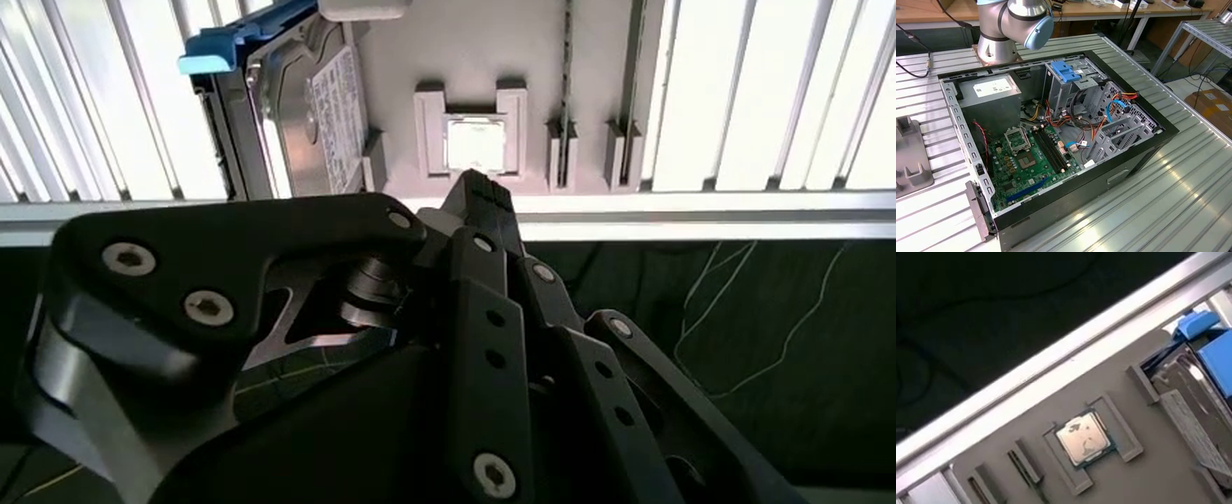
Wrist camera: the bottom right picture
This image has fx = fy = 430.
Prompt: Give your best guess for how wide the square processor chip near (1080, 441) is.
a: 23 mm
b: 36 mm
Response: b

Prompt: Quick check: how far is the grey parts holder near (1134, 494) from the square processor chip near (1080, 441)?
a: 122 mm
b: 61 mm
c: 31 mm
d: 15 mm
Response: b

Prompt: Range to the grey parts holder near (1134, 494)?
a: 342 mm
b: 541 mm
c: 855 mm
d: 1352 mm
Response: a

